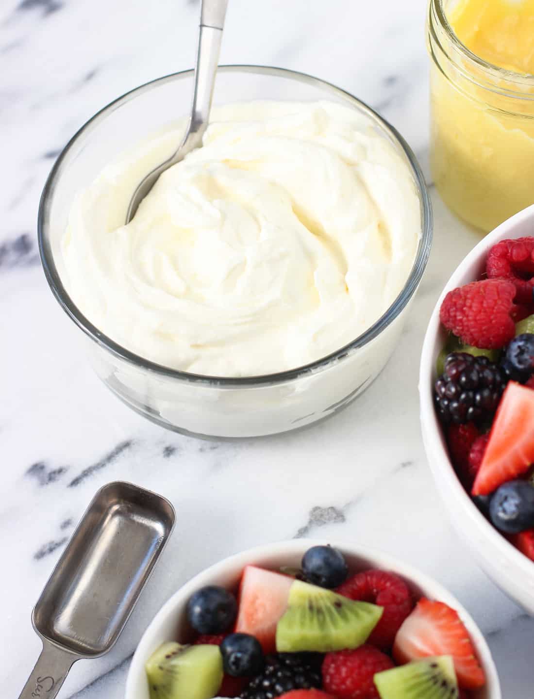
> Does the blackberry near 468,388 fit in 0.9 centimetres of space side to side?
No.
> Range to the glass bowl near 184,387? Write numbers in words.
Forty-one centimetres.
> Length of the kiwi slice near 324,621 (longest side)? Write numbers in words.
Three centimetres.
> Can you tell whether the raspberry near 481,313 is broader than 1 centimetre?
Yes.
> width of the sliced strawberry near 439,641? Write numbers in words.
Three centimetres.
> Tell me how wide the glass bowl near 184,387 is. Write numbers in words.
Thirteen centimetres.
